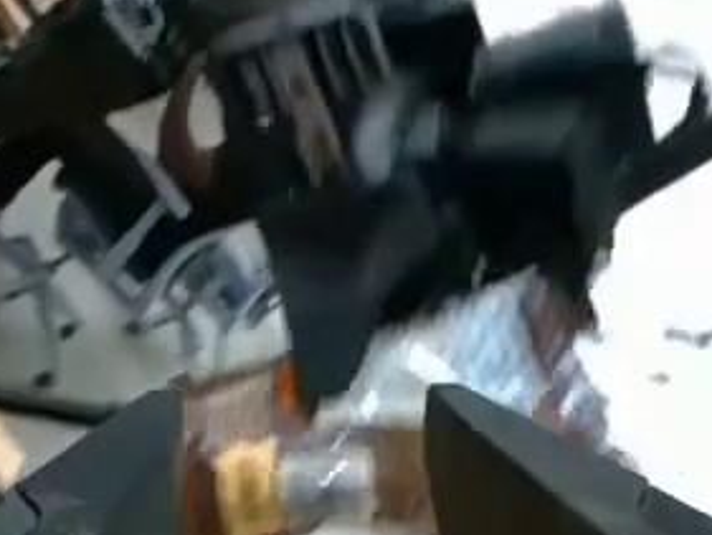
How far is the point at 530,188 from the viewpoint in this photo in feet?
0.99

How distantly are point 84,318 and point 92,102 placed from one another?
2.80 meters

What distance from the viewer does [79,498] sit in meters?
0.07

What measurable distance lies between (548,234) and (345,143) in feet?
0.28

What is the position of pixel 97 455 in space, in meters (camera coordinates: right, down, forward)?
(-0.026, 0.019, 0.079)

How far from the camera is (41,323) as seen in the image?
3035 mm

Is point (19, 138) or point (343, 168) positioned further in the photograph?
point (19, 138)

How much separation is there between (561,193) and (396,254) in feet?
0.22

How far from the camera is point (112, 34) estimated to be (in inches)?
20.51

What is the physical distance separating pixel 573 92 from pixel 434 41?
7.1 centimetres

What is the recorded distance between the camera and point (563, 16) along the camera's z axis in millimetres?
357

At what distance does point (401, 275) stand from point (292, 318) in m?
0.04

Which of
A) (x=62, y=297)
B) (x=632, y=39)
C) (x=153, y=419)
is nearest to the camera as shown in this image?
(x=153, y=419)

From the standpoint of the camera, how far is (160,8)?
530 millimetres

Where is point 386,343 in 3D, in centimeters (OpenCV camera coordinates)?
(0.9, 2.4, 26.5)

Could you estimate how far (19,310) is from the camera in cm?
293.4

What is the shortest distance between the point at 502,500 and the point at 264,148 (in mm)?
218

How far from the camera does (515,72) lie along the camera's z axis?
1.125 feet

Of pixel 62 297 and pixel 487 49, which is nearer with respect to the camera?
pixel 487 49

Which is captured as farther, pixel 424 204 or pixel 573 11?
pixel 573 11

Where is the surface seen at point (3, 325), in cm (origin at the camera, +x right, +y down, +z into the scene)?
(-124.7, 20.5, 275.7)

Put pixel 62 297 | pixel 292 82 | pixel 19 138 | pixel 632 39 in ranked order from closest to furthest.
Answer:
pixel 292 82 → pixel 632 39 → pixel 19 138 → pixel 62 297

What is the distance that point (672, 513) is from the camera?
0.241 ft
